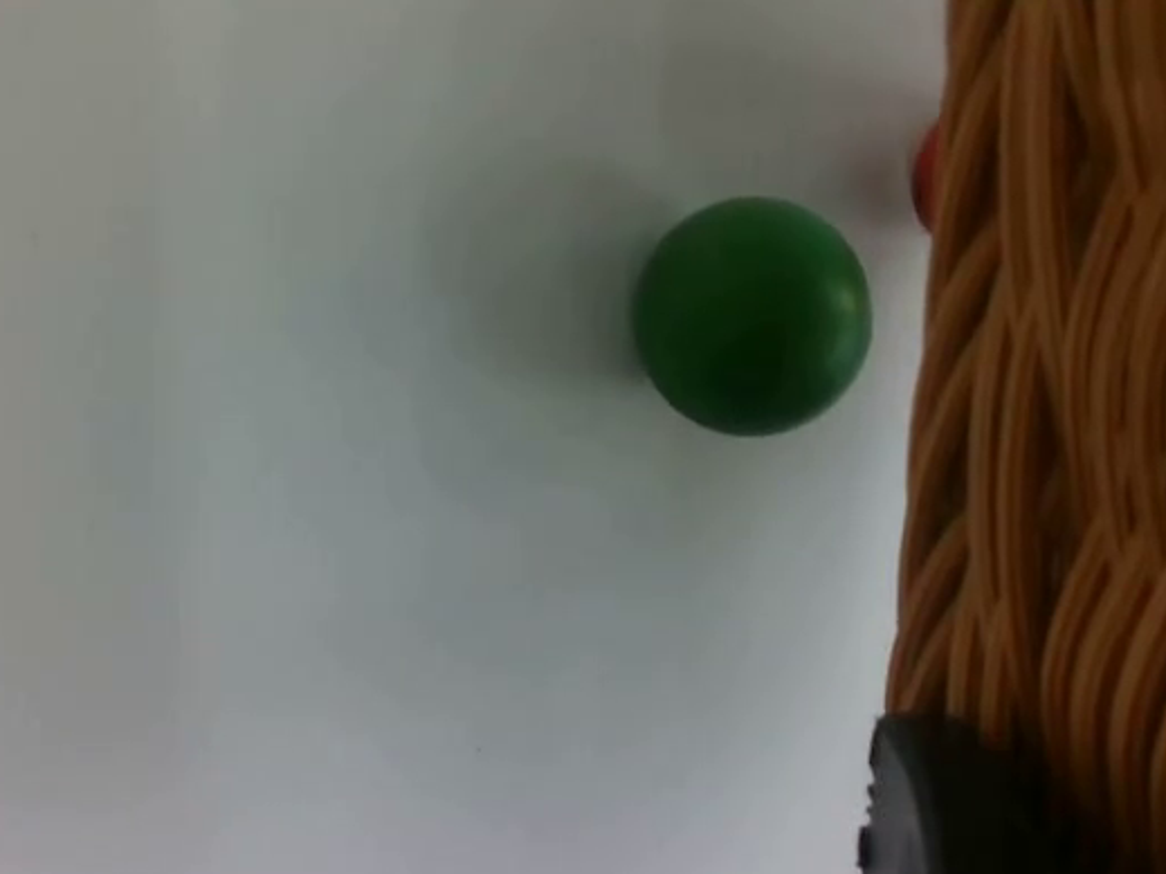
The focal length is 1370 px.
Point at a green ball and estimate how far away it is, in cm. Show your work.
Location: (753, 315)
Opposite edges: (632, 316), (870, 316)
Size in the image = 870 − 632 = 238 px
True size ≈ 4.5 cm
Distance from the camera = focal length × true size / size in the image = 1370 × 4.5 / 238 = 25.9 cm
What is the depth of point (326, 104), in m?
0.238
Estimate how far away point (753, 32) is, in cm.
28.1
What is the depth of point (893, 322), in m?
0.315
